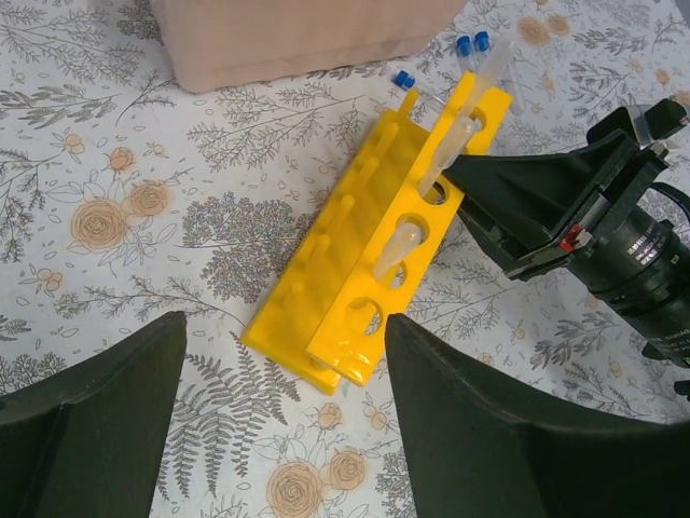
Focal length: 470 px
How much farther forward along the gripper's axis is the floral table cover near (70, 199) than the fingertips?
Close to 17.5 centimetres.
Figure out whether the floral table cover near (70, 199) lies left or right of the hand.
For the floral table cover near (70, 199), it's left.
